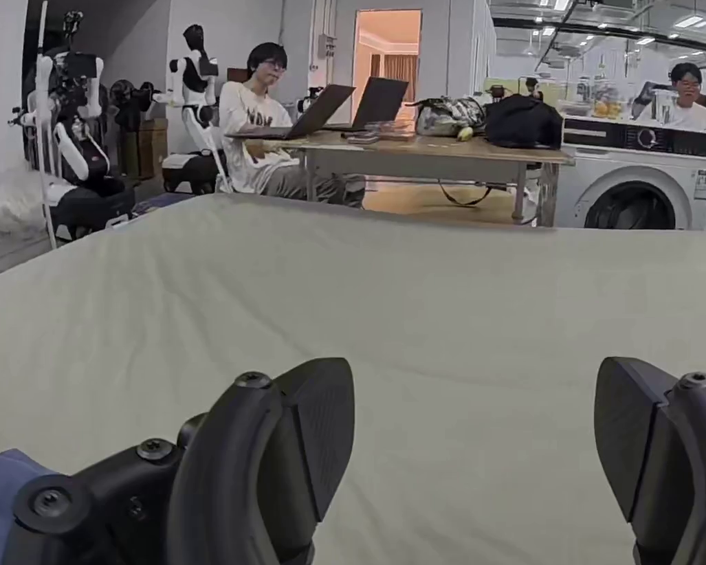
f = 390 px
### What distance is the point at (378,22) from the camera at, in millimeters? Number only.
5485

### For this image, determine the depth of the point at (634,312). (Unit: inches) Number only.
18.8

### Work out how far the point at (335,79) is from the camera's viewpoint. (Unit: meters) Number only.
5.847

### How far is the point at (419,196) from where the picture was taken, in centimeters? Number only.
173.8

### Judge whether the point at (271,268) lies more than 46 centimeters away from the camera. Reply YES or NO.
YES

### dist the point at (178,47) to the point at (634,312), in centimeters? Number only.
518.8

